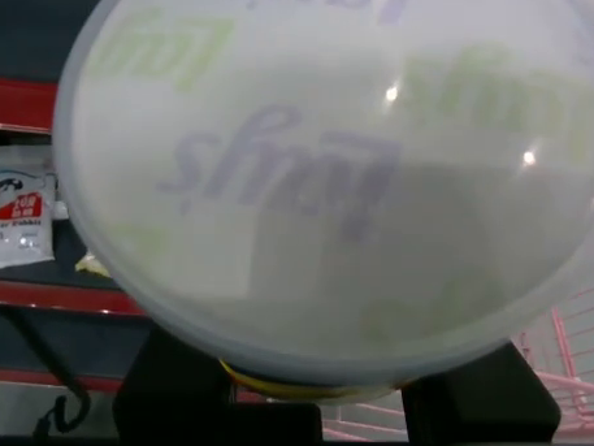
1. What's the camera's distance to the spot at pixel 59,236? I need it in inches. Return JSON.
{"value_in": 27.6}
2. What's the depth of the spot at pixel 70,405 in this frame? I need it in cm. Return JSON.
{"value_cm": 100.2}
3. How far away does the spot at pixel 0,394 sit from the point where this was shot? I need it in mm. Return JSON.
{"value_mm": 1003}
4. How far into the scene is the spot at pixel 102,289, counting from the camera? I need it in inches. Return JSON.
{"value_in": 26.3}
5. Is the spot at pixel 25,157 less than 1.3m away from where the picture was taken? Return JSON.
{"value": true}
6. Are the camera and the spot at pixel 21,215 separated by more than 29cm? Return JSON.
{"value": true}
